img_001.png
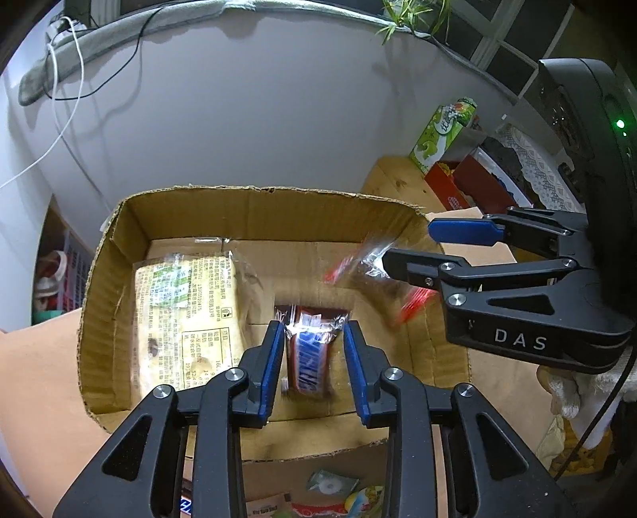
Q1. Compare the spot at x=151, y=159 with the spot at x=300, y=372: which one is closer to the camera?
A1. The spot at x=300, y=372

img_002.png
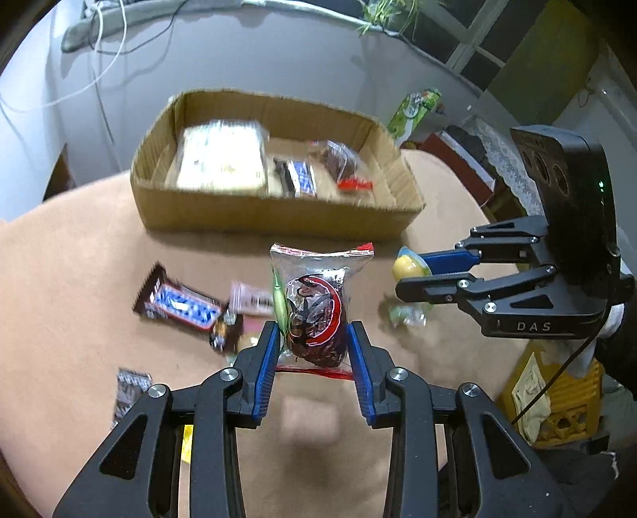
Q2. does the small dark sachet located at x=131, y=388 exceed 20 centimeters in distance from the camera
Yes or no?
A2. No

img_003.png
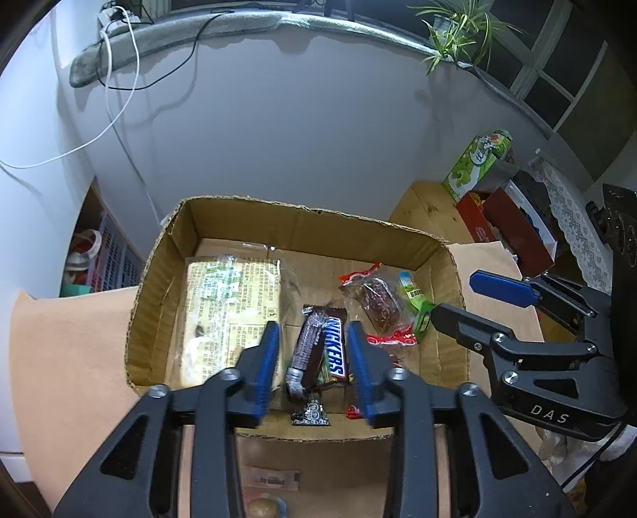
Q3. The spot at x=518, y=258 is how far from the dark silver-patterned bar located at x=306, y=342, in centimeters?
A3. 79.5 centimeters

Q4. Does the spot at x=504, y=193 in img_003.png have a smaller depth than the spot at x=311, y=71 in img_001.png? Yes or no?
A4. No

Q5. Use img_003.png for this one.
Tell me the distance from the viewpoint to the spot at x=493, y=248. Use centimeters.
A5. 32.1 centimeters

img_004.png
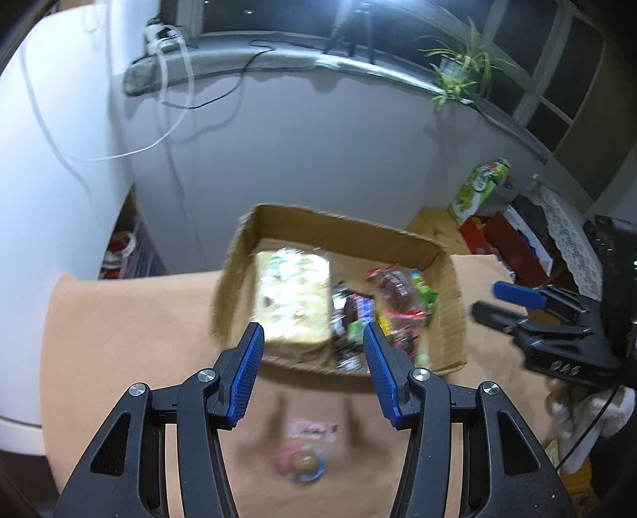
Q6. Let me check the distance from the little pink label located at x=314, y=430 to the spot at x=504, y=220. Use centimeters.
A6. 82.3 centimeters

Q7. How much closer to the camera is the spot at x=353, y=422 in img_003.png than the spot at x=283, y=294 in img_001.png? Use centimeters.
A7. 4.4 centimeters

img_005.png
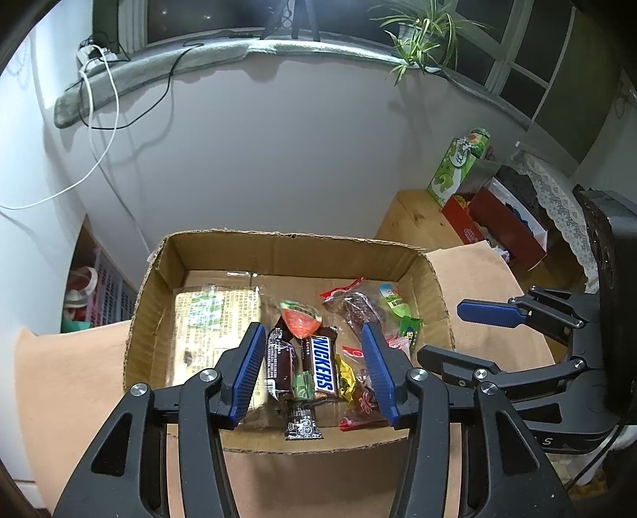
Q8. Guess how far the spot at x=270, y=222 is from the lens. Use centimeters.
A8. 71.8 centimeters

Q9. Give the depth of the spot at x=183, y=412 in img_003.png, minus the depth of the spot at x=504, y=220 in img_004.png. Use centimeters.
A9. -56.4 centimeters

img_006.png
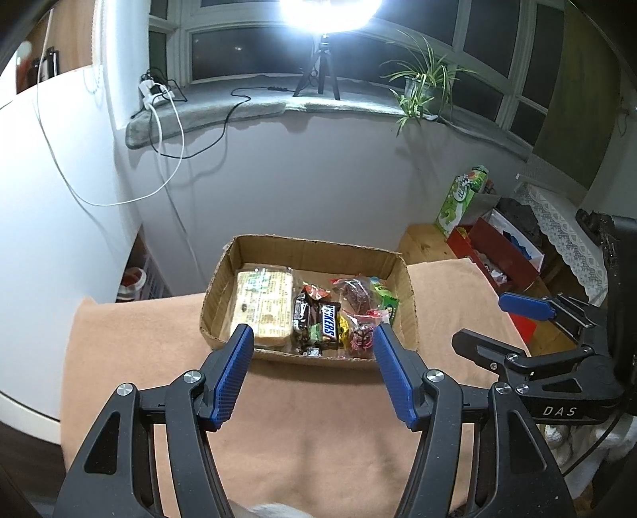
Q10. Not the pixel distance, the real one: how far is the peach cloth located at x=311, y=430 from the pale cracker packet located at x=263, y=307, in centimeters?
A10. 16.5 centimeters

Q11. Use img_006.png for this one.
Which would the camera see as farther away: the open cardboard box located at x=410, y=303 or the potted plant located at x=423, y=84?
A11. The potted plant

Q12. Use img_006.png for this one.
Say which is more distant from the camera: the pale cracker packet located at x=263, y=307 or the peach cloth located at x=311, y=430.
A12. The pale cracker packet

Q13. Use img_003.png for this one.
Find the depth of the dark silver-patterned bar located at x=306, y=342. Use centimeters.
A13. 18.0 centimeters

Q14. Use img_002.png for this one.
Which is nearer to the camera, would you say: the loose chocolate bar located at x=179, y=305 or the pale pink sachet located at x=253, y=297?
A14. The loose chocolate bar

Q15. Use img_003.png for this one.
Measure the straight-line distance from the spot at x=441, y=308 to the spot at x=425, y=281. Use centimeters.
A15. 12.5 centimeters

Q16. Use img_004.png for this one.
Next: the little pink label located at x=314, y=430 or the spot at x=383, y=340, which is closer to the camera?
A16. The spot at x=383, y=340

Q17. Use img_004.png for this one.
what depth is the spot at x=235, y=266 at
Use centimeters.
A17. 24.5 centimeters

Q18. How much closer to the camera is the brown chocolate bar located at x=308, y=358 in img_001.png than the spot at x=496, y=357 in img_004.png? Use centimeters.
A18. 12.3 centimeters

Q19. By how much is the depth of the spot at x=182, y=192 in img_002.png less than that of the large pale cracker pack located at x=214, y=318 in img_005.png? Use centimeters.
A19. 4.3 centimeters

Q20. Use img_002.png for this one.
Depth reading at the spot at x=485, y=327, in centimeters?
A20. 10.2 centimeters

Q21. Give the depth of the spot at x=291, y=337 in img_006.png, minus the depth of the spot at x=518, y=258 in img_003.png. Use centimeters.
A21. -30.8 centimeters

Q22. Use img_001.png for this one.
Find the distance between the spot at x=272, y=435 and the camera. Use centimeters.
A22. 12.6 centimeters

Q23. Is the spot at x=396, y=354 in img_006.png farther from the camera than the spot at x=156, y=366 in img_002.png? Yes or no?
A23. No

